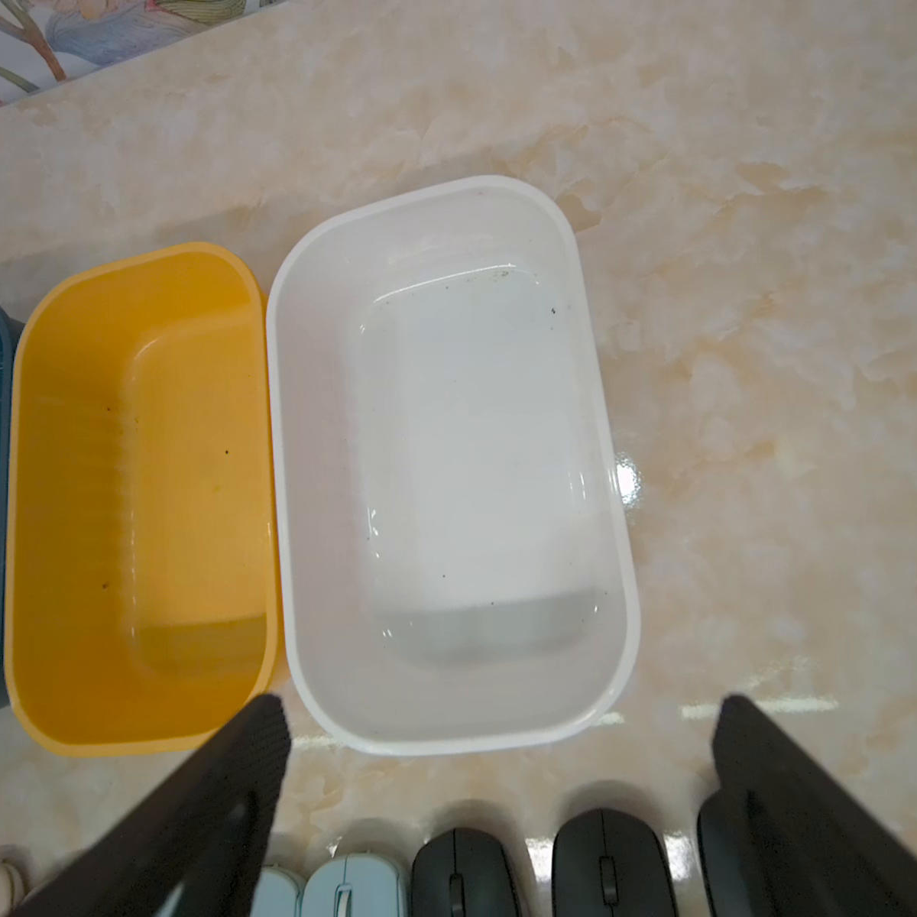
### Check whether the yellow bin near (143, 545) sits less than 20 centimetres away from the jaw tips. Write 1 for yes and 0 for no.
0

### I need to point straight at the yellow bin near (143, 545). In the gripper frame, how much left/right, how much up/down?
left by 23.6 centimetres, down by 11.9 centimetres

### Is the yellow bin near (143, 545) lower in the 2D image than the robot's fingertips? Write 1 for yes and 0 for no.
0

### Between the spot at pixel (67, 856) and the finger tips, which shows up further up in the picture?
the finger tips

